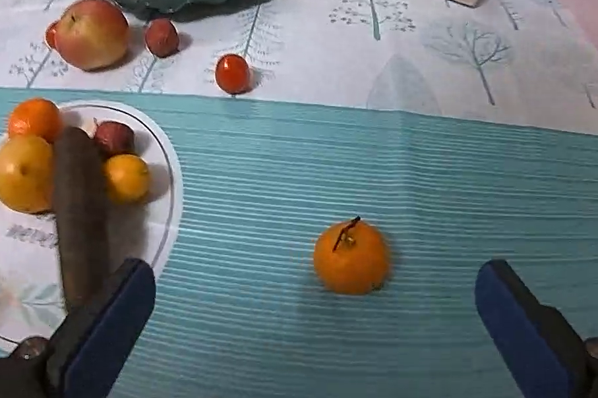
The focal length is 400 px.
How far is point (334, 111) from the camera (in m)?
0.301
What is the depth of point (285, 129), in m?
0.289
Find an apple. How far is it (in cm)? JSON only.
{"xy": [92, 33], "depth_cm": 28.6}
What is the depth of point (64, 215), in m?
0.187
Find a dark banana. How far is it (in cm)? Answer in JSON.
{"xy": [80, 213], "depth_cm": 19.1}
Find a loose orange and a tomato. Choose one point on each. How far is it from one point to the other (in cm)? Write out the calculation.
Loose orange: at (351, 258), depth ≈ 19.6 cm
Tomato: at (233, 72), depth ≈ 29.3 cm
Offset in the image plane ≈ 13.6 cm
Depth offset = 29.3 - 19.6 = 9.7 cm
Total distance = √(offset in the image plane² + depth offset²) = √(13.6² + 9.7²) = 16.7 cm
